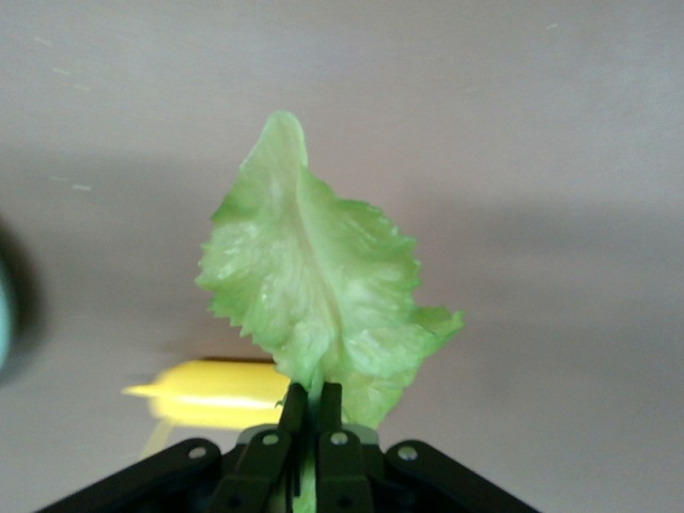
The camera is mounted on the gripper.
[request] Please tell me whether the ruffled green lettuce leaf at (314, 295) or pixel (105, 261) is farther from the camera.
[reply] pixel (105, 261)
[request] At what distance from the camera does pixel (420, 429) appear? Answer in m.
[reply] 0.336
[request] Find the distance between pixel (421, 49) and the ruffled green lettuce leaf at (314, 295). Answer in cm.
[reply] 18.8
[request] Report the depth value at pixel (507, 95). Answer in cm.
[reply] 25.9
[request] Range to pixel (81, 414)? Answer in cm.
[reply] 36.5
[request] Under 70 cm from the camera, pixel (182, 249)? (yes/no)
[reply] Yes.
